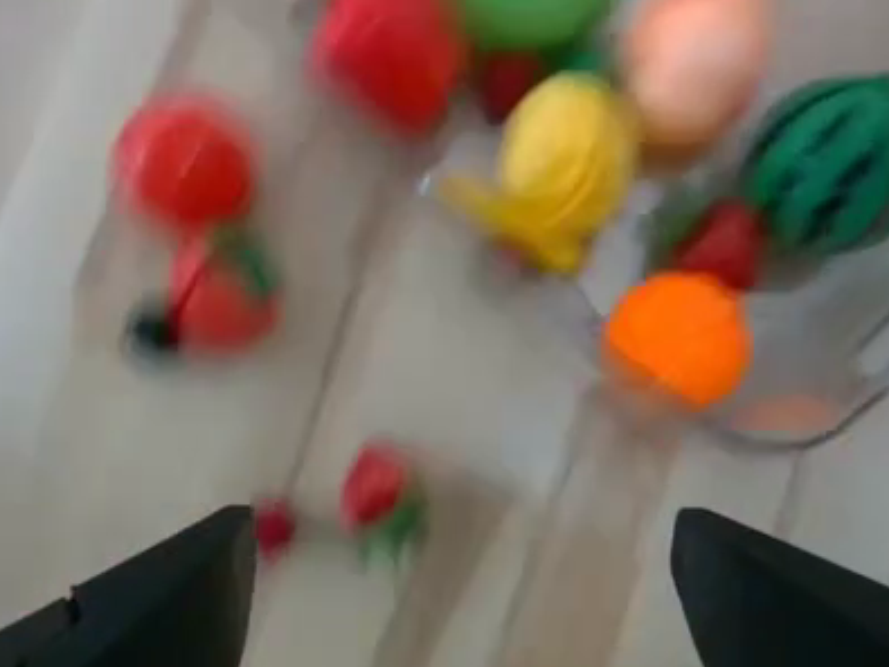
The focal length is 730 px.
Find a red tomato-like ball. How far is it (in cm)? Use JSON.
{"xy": [181, 147], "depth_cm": 27.6}
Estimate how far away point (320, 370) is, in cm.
30.3
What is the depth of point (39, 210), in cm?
32.0
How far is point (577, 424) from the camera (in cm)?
29.4
